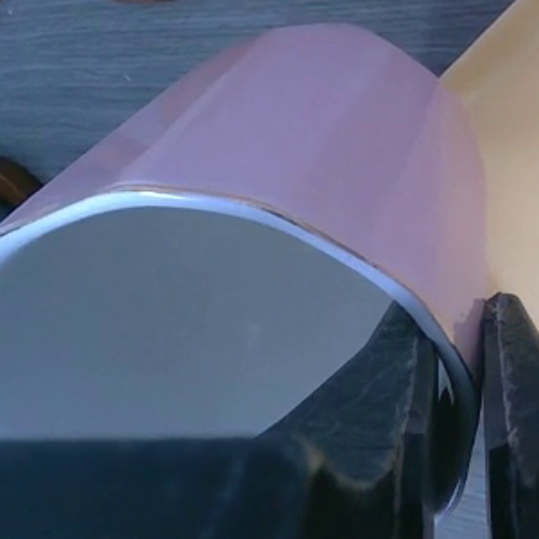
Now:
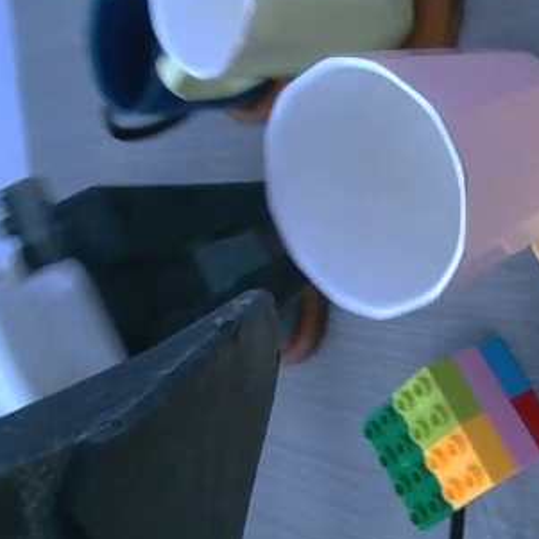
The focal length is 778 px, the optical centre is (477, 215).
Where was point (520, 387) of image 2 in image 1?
hidden
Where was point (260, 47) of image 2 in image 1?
out of view
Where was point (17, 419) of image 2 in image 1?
on the gripper
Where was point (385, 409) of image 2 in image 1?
hidden
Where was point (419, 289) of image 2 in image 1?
hidden
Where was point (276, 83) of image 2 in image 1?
out of view
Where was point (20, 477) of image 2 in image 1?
on the gripper
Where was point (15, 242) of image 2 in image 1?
out of view
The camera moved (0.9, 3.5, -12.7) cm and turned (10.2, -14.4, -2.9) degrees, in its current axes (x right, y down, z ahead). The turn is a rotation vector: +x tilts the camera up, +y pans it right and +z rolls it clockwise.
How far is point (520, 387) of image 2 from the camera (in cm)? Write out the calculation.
Same point in image 1: hidden, so can't triangulate
Depth by eye ≈ 39.8 cm
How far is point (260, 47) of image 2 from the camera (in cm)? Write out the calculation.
Same point in image 1: out of view, so can't triangulate
Depth by eye ≈ 33.8 cm
